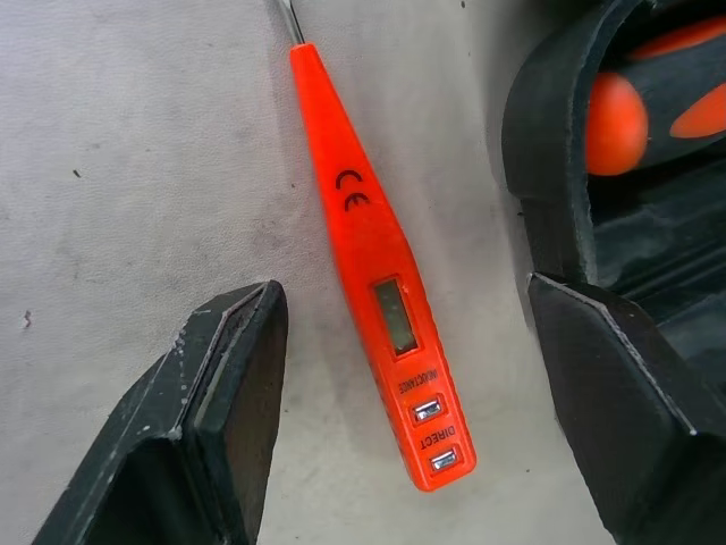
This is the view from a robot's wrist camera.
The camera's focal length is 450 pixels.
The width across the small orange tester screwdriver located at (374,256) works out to 1.8 cm.
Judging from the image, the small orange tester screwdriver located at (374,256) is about 10.9 cm long.
